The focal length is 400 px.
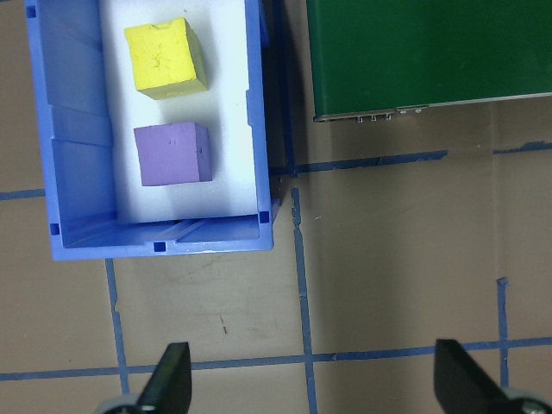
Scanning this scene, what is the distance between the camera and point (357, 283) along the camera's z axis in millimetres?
492

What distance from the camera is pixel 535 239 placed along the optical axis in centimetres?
47.3

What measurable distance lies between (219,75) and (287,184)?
0.483 feet

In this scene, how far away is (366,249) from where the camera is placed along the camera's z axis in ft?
1.599

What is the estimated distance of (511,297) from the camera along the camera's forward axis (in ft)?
1.580

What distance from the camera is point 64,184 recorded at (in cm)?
37.3

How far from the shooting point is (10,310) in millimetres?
526

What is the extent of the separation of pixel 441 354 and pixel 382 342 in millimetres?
389

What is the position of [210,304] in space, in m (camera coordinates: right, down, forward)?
(-0.087, 0.124, 0.507)

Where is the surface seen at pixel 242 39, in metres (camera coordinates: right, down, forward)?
(-0.041, -0.186, 0.441)

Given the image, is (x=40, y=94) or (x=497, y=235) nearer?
(x=40, y=94)

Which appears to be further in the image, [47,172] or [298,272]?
[298,272]

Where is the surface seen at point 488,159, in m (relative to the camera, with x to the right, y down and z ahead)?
(0.245, -0.057, 0.468)

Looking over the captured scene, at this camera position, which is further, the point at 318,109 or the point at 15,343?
the point at 15,343

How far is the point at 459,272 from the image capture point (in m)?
0.483

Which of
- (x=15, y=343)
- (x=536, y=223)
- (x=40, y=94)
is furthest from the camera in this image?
(x=15, y=343)

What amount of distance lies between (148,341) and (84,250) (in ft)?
0.664

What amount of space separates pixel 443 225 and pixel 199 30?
36.1cm

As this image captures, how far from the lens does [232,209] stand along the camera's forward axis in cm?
45.7

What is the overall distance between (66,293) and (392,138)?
0.457 meters

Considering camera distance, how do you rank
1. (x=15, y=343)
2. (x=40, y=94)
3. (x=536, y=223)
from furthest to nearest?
(x=15, y=343)
(x=536, y=223)
(x=40, y=94)

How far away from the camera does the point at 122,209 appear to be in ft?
1.523

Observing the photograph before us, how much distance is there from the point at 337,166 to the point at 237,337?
250mm
